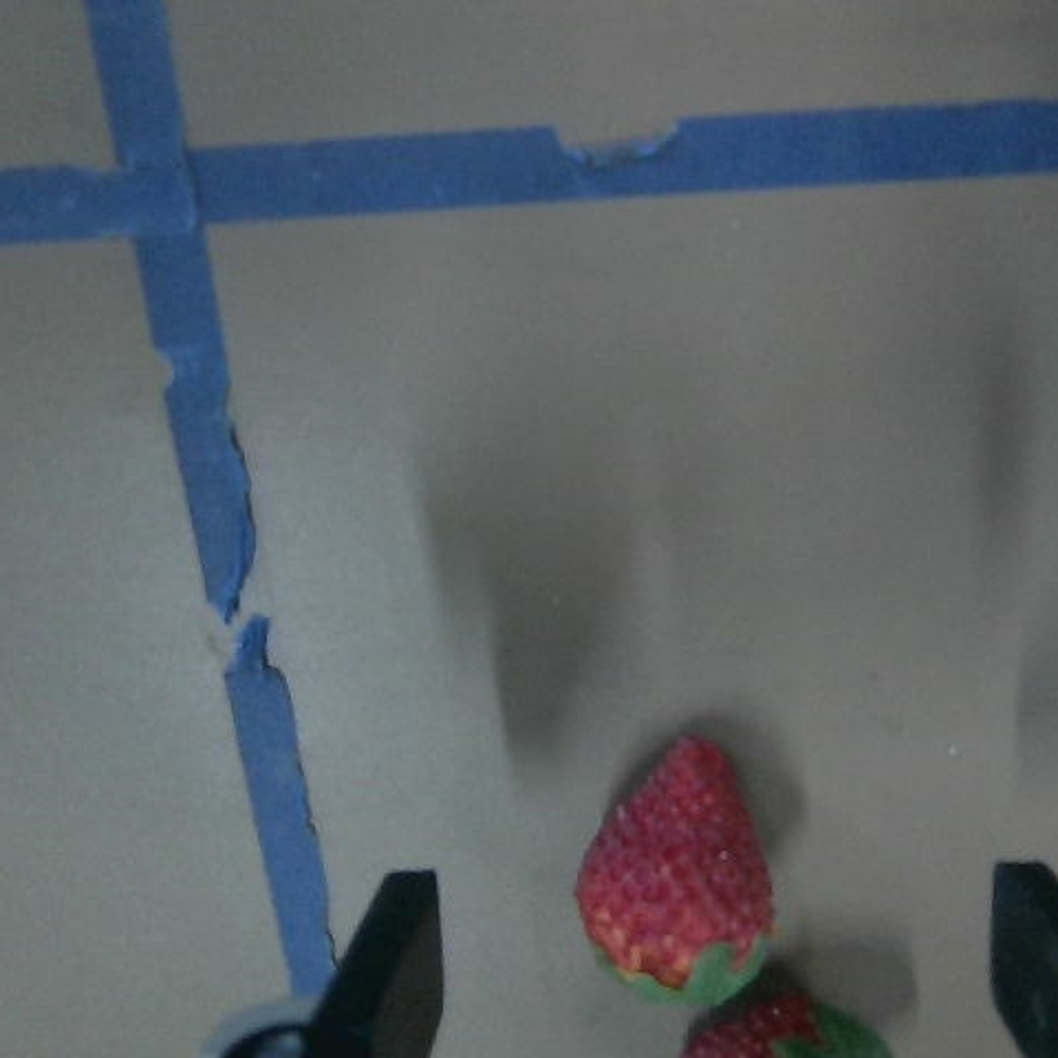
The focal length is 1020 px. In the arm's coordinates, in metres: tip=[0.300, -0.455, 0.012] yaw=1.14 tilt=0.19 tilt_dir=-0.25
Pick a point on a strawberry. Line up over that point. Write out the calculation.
Strawberry: at (671, 882)
Where the gripper would land: (711, 901)
Error right in the image ≈ -0.006 m
Error up in the image ≈ 0.007 m
Image right, in the arm's axes = (cos(yaw), sin(yaw)) = (cos(1.14), sin(1.14)) = (0.418, 0.909)
Image up, in the arm's axes = (-sin(yaw), cos(yaw)) = (-0.909, 0.418)
Move = error right × image right + error up × image up = -0.006 × (0.418, 0.909) + 0.007 × (-0.909, 0.418) = (-0.009, -0.003) m
Goal = tip + move = (0.300, -0.455) + (-0.009, -0.003) = (0.291, -0.458) m
Length of the move = √((-0.009)² + (-0.003)²) = 0.009 m
Lined up to begin with (within 0.02 m)? 0.009 < 0.02, so yes
